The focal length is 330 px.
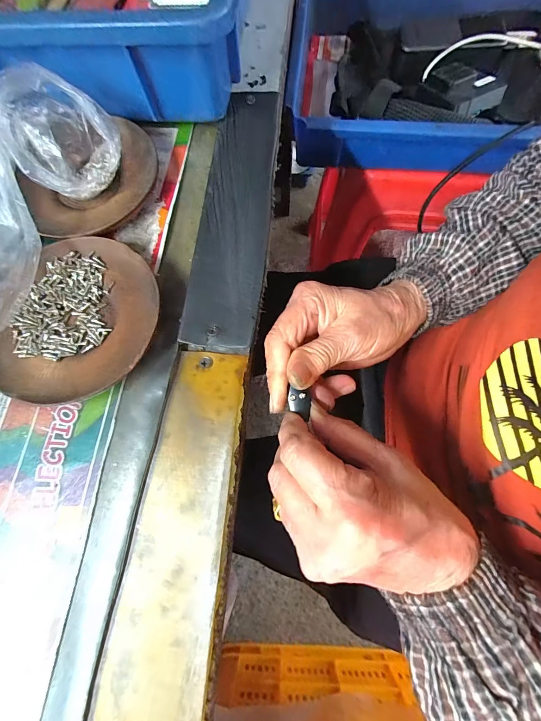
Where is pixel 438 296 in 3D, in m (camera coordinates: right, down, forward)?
(0.122, -0.048, 0.236)

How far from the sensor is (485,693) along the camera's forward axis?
0.492 ft

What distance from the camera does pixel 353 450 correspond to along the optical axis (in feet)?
0.59

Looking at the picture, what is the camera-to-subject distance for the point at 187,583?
0.18 meters

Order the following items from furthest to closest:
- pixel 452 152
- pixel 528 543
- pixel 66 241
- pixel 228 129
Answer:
pixel 452 152, pixel 228 129, pixel 66 241, pixel 528 543

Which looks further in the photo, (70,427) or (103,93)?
(103,93)

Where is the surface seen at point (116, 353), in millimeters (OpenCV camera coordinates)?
(-99, -6, 208)

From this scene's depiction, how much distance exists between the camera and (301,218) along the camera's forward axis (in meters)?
1.01

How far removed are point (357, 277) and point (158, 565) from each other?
37.8 cm

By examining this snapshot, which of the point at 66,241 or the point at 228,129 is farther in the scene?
the point at 228,129

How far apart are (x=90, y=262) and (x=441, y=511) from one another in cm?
26.0

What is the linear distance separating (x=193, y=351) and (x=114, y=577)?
13.1 cm

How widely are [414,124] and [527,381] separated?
308mm

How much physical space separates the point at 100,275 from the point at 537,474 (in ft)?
0.97

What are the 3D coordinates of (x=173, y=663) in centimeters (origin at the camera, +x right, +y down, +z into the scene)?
(-5.0, 15.2, 17.6)

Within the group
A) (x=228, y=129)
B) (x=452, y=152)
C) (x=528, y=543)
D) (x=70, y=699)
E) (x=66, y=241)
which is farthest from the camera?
(x=452, y=152)

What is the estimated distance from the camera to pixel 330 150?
0.39 m

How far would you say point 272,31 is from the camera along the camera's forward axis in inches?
11.78

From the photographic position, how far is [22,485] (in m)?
0.20

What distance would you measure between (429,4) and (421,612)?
2.318 ft

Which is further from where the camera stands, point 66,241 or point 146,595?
point 66,241

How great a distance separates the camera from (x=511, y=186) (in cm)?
25.5

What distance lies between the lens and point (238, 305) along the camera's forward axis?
0.710 ft
